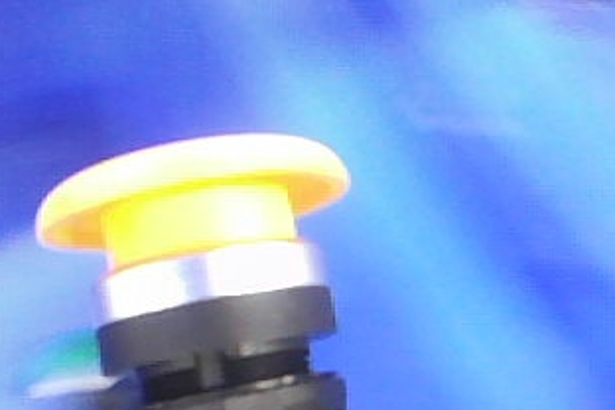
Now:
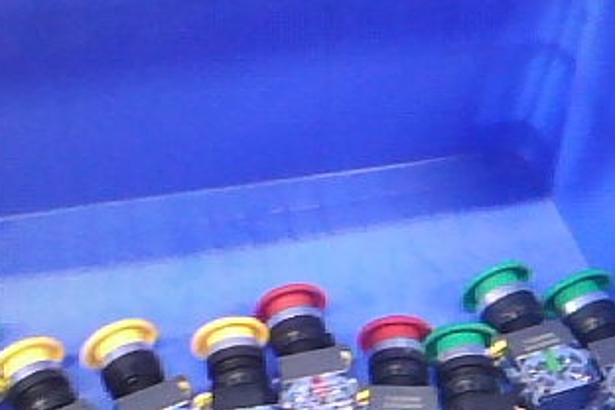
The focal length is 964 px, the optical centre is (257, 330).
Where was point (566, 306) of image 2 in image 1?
hidden
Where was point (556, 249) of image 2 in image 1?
hidden
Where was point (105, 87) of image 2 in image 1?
out of view
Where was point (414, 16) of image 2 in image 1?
out of view
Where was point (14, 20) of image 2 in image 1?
out of view
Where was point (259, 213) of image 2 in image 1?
out of view
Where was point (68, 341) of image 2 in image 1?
out of view
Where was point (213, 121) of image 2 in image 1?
out of view
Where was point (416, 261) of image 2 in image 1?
out of view
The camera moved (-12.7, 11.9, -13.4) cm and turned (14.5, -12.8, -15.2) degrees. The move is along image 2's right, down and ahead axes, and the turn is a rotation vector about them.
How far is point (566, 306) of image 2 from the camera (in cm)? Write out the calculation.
In image 1: hidden, so can't triangulate
Depth by eye ≈ 48.3 cm
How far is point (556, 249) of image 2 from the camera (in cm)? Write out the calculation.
In image 1: hidden, so can't triangulate
Depth by eye ≈ 53.9 cm
